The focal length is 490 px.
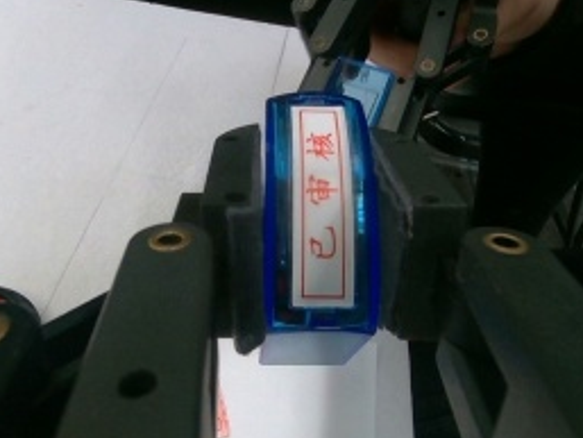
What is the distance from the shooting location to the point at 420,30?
8.60 inches

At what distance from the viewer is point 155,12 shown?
48.8cm

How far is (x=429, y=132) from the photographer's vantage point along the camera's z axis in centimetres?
86.7

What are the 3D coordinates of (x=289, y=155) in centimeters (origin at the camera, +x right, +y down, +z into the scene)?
(-0.1, -1.3, 10.2)

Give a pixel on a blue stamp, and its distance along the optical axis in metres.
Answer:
[320,225], 0.097 metres

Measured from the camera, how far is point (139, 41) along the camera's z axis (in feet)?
1.471

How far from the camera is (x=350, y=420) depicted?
247 millimetres

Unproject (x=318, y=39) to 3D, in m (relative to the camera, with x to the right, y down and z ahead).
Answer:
(0.011, -0.071, 0.195)

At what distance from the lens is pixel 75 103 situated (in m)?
0.377

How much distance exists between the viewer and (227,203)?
0.279 ft

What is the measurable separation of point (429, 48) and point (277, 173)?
4.42 inches

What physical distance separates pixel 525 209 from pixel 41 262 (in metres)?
0.382

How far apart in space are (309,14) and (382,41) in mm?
41

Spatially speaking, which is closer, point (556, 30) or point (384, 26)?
point (384, 26)

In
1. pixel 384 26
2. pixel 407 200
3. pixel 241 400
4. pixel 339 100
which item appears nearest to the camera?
pixel 407 200

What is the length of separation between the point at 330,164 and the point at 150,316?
0.172ft

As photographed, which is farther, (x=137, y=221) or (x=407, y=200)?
(x=137, y=221)

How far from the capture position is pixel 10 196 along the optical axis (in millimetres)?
307
